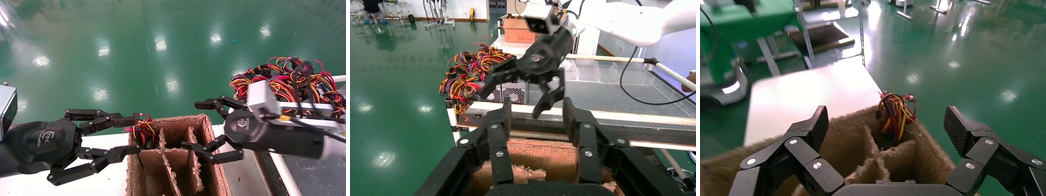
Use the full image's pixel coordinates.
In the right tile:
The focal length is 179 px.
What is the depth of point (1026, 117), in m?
1.594
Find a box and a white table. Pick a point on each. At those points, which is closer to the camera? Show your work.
Box: pixel (851, 142), depth ≈ 41.6 cm
White table: pixel (809, 89), depth ≈ 88.0 cm
Depths: 41.6 < 88.0
Closer: box
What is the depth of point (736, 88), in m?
1.653
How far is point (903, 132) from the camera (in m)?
0.393
